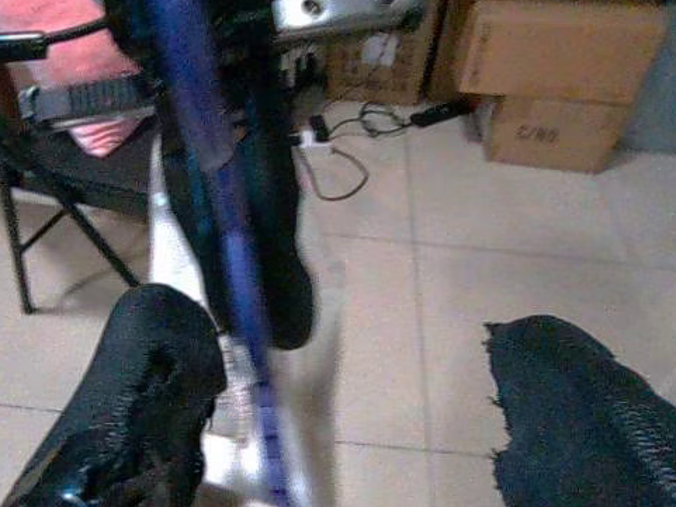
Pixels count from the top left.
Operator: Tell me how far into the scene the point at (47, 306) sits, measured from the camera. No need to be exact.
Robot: Approximately 44 in.
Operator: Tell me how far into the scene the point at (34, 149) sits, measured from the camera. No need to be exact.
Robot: Approximately 37 in.
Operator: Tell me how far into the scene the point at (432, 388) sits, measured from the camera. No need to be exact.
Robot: Approximately 41 in.
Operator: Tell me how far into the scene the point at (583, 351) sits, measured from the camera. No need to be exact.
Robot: Approximately 3 in.
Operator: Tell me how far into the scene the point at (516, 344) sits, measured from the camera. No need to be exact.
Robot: Approximately 4 in.
